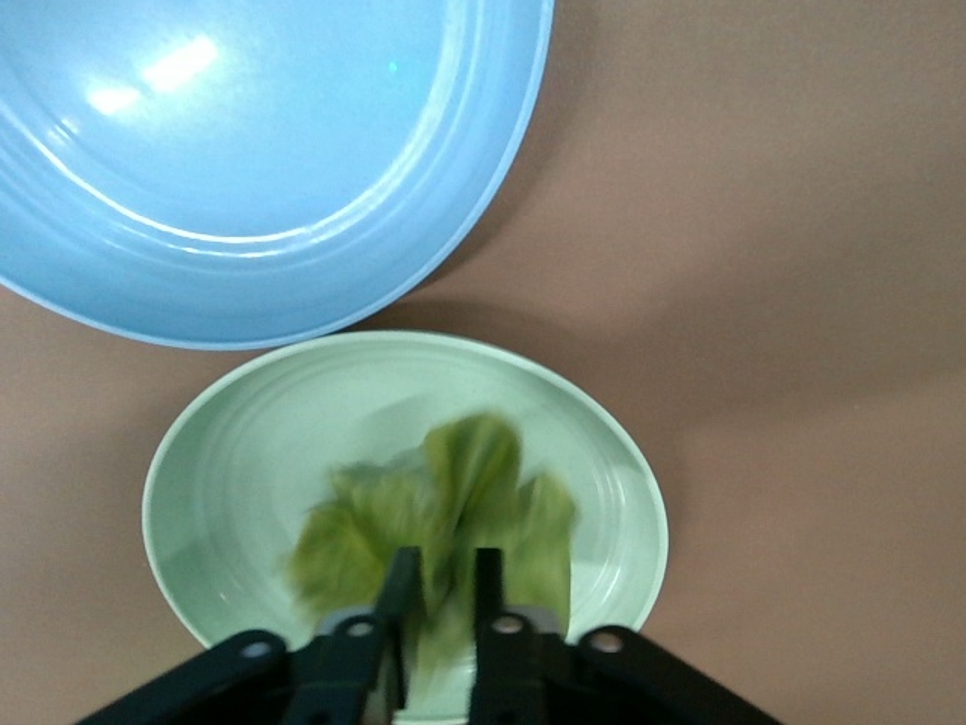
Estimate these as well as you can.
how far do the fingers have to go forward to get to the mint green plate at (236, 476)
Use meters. 0.055 meters from the fingertips.
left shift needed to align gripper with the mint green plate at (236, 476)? yes
